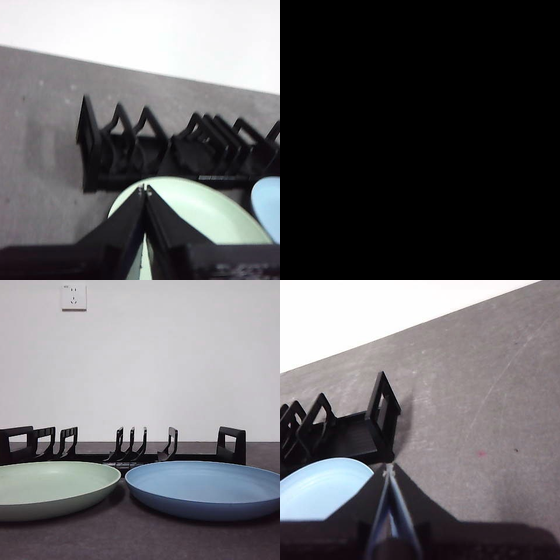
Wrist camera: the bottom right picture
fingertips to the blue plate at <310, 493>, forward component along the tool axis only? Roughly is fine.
Approximately 158 millimeters.
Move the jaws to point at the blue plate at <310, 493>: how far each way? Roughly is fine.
The move is 99 millimeters to the left and 133 millimeters down.
